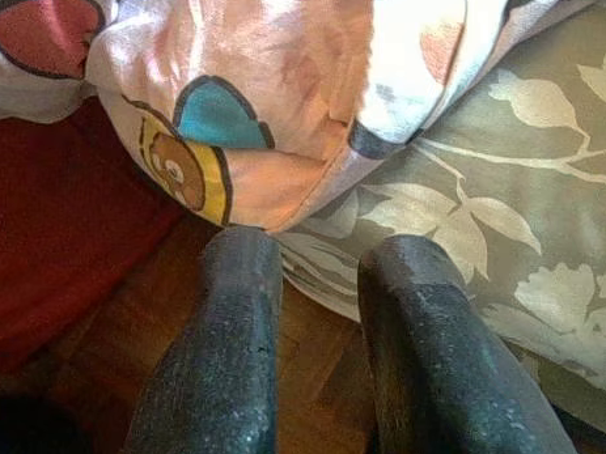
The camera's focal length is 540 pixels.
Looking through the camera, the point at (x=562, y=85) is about 25.2 cm away.
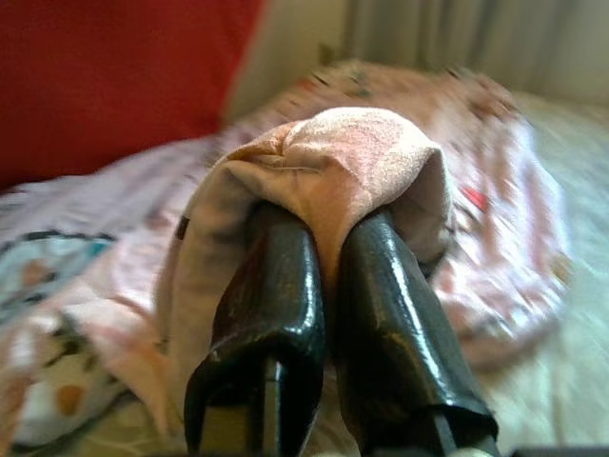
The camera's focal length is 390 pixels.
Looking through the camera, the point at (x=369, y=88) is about 106.9 cm away.
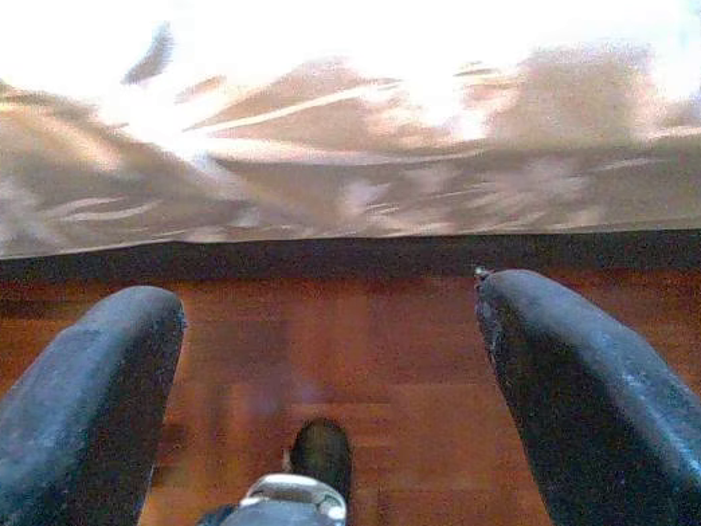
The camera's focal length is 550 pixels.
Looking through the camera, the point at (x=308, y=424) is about 69.1 cm away.
